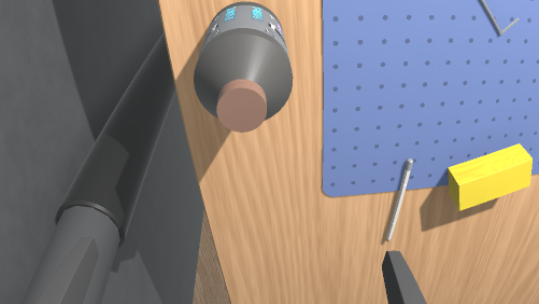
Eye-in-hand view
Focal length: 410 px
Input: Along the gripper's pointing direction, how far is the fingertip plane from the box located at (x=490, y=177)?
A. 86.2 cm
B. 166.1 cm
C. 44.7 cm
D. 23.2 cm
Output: D
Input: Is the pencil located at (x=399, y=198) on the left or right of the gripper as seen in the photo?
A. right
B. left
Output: A
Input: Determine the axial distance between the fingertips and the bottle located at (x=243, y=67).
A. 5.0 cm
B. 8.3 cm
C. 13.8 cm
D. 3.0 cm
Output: C
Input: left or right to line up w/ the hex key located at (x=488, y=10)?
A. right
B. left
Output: A
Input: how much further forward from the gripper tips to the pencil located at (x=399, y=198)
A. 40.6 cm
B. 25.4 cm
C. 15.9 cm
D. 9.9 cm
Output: B
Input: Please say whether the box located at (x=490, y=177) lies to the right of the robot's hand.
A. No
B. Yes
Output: B
